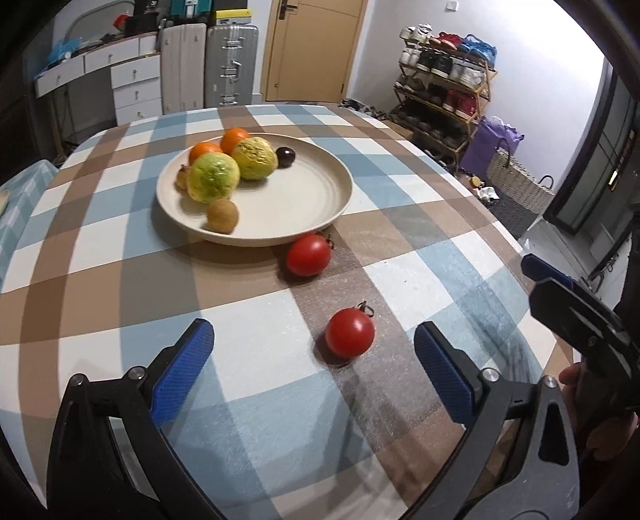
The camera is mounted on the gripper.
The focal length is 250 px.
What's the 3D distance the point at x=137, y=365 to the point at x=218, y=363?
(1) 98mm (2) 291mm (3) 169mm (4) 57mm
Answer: 4
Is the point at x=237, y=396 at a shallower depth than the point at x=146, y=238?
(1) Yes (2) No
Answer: 1
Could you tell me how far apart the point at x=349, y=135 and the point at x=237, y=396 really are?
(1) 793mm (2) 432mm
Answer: 2
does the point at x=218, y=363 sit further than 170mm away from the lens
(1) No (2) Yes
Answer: 1
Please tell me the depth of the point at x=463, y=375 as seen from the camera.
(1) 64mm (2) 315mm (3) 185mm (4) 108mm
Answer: 1
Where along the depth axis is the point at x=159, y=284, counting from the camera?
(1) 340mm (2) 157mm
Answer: 2
